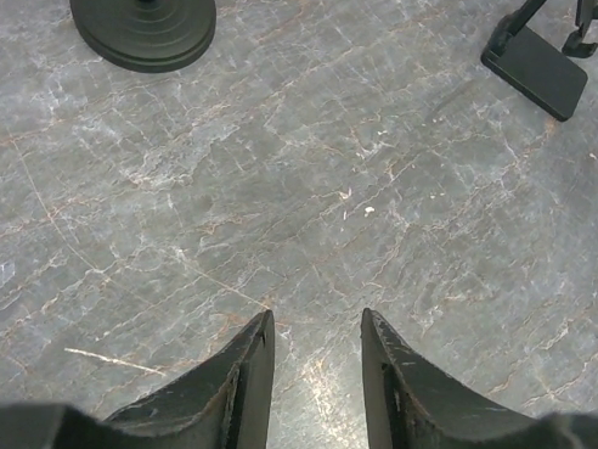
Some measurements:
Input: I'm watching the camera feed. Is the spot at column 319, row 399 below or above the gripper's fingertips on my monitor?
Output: below
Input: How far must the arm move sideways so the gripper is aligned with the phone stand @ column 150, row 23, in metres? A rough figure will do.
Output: left 0.13
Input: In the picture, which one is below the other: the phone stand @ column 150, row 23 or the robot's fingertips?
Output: the robot's fingertips
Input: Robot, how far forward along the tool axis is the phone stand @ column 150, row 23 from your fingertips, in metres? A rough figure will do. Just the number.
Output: 0.30
